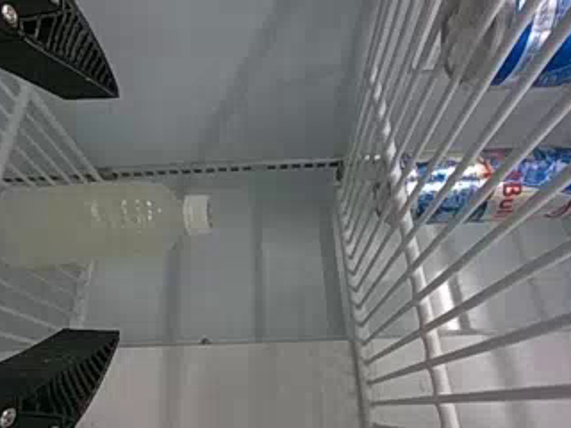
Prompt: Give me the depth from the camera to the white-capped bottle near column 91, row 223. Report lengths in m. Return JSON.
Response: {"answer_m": 0.260}

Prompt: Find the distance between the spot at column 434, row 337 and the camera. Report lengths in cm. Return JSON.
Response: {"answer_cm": 21.2}

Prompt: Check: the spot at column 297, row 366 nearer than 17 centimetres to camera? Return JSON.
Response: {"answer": false}

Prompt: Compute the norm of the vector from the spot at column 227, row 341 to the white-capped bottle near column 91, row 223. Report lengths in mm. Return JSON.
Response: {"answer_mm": 198}

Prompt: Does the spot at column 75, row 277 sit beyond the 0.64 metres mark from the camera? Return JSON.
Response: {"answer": false}

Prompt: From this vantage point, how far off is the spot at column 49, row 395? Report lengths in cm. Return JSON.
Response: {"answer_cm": 11.6}

